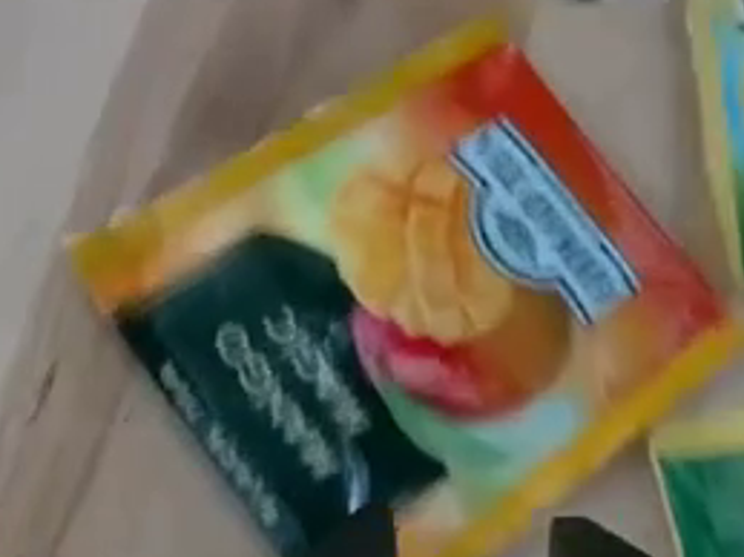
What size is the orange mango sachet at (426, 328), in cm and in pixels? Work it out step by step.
Physical span: about 6.6 cm
Edge pixels: (279, 131), (556, 501)
Span in pixels = sqrt((556 - 279)^2 + (501 - 131)^2) = 462 px
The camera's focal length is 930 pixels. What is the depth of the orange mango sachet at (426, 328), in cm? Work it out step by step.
Distance = focal length * physical span / span in pixels = 930 * 6.6 / 462 = 13.3 cm
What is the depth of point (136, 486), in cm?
12.0
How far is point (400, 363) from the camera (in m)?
0.13
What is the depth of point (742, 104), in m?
0.15
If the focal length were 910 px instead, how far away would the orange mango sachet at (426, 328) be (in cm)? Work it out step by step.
Distance = focal length * physical span / span in pixels = 910 * 6.6 / 462 = 13.0 cm
